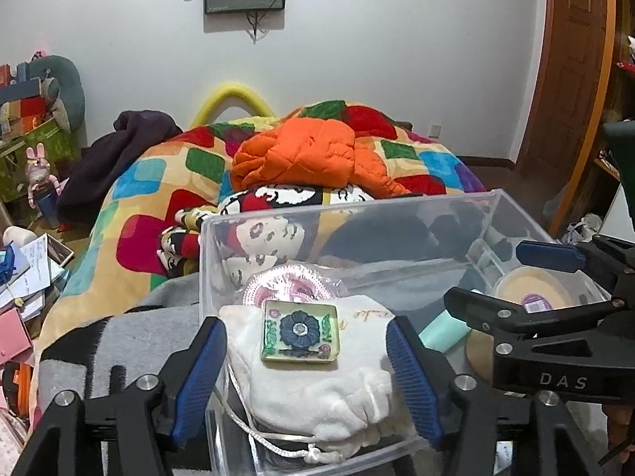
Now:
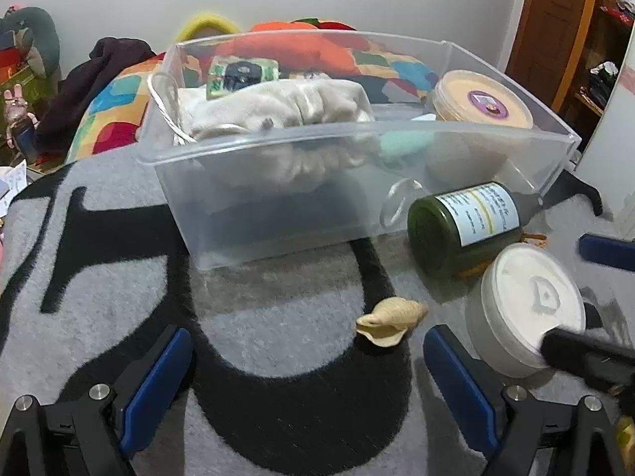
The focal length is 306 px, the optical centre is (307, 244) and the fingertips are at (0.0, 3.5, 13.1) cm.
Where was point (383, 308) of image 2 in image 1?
out of view
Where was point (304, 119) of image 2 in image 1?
[370, 424]
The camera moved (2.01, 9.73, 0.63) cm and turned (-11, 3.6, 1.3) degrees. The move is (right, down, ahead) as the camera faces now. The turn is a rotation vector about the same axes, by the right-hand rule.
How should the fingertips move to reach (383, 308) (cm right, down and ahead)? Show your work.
Same point in image 1: out of view, so can't triangulate
Estimated depth: about 12.5 cm
Right of the camera = (x - centre x) * depth / focal length = (383 - 307) * 12.5 / 306 = 3.1 cm
Down from the camera = (y - centre y) * depth / focal length = (308 - 244) * 12.5 / 306 = 2.6 cm
Offset = (right, down, depth) - fingertips = (3.1, 2.6, 12.5) - (0.0, 3.5, 13.1) = (3.1, -0.9, -0.6) cm
Is that point where the fingertips would close? maybe
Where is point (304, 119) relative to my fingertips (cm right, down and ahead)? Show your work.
Same point in image 1: (370, 424)
Lens distortion: too large to triangulate
Estimated depth: about 11.3 cm
Right of the camera: about -0.1 cm
Down from the camera: about -4.9 cm
Offset = (right, down, depth) - fingertips = (-0.1, -4.9, 11.3) - (0.0, 3.5, 13.1) = (-0.1, -8.4, -1.8) cm
Is that point where the fingertips would close? no
